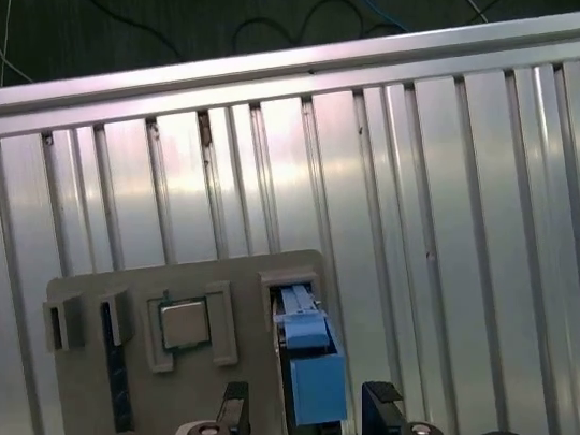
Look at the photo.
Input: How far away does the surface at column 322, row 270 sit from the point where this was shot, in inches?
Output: Roughly 12.5 inches from the viewpoint.
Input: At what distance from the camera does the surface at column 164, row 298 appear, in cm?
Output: Close to 30.3 centimeters.
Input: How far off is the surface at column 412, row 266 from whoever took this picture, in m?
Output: That's 0.329 meters.
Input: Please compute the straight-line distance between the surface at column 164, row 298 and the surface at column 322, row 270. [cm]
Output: Around 11.7 centimeters, point to point.
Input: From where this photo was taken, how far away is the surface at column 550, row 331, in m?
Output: Its depth is about 0.332 meters.
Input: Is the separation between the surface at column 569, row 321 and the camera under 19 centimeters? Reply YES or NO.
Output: NO
